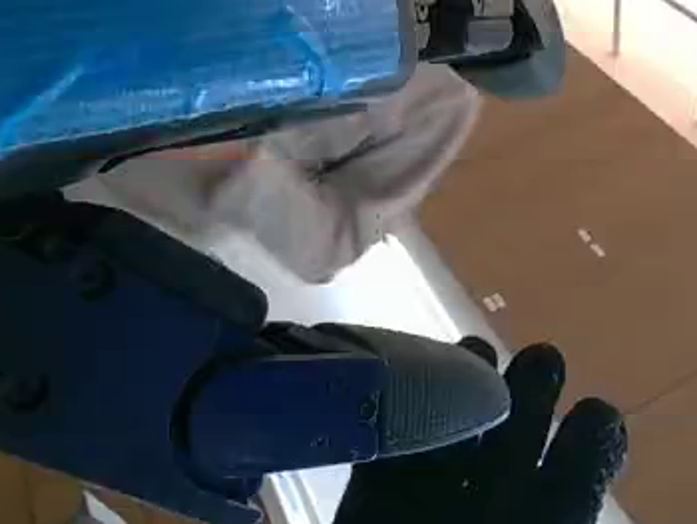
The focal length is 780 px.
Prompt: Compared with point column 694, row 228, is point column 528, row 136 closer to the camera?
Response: Nope

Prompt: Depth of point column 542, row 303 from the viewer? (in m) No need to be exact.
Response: Roughly 2.3 meters

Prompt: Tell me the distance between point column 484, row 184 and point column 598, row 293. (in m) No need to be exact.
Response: Roughly 0.6 meters

